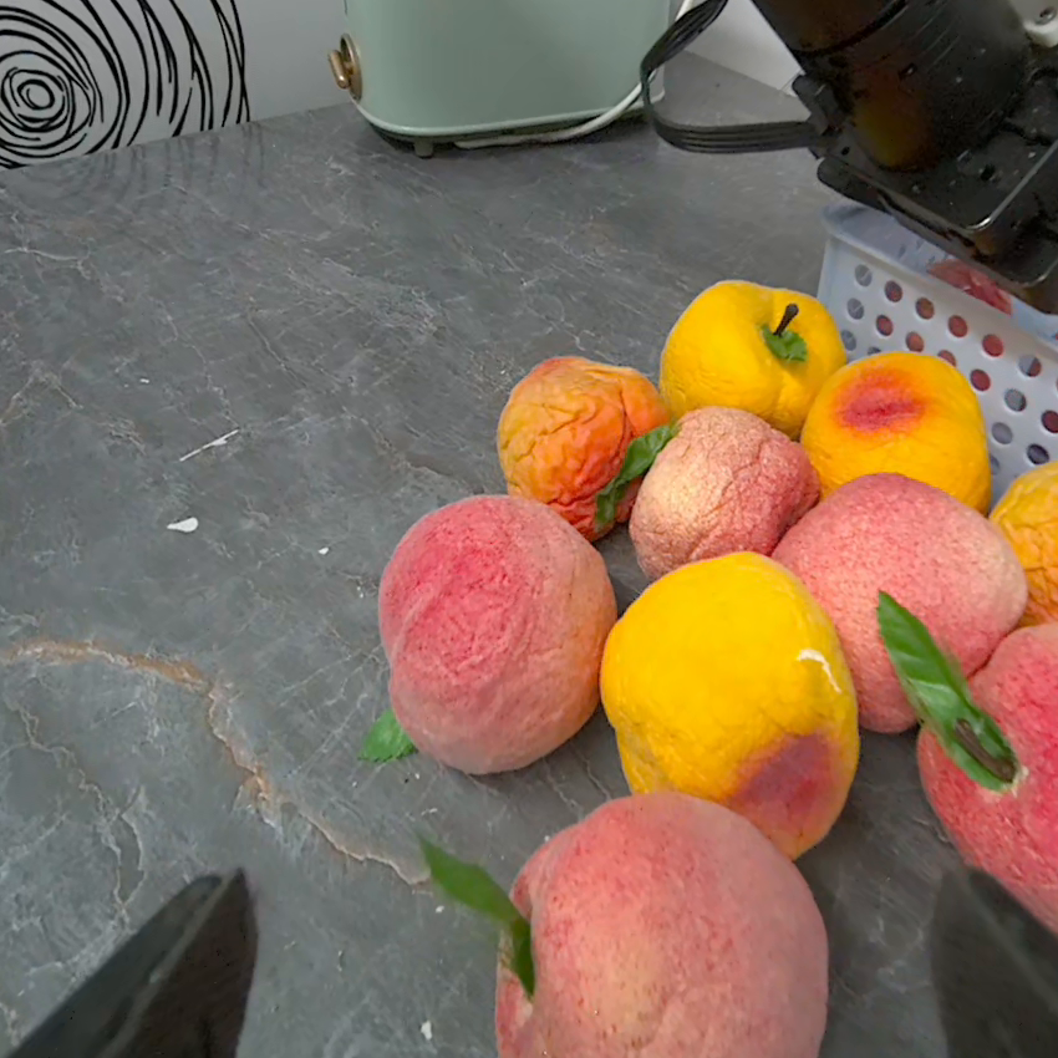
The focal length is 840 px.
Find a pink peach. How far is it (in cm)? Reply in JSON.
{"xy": [666, 983], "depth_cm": 15.3}
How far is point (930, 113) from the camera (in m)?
0.253
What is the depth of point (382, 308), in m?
0.440
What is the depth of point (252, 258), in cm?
47.1
